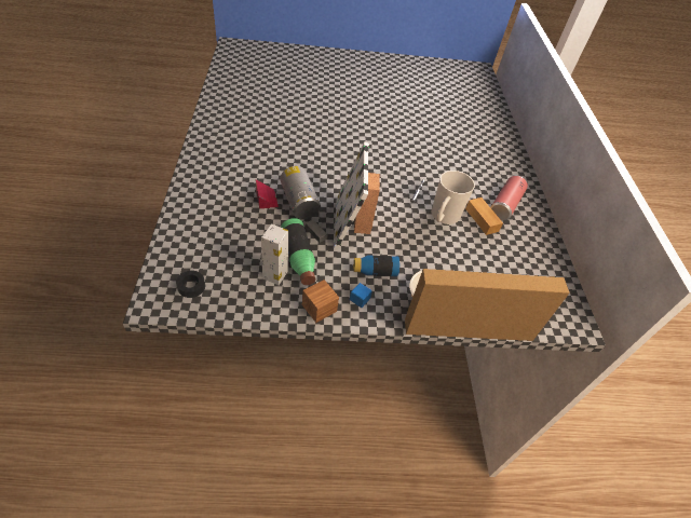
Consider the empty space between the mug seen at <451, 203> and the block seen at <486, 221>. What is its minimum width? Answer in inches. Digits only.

0.8

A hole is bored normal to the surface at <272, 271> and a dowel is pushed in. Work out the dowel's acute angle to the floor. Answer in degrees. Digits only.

0

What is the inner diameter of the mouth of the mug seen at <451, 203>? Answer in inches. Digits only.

3.0

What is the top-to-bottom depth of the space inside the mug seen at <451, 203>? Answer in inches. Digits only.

3.9

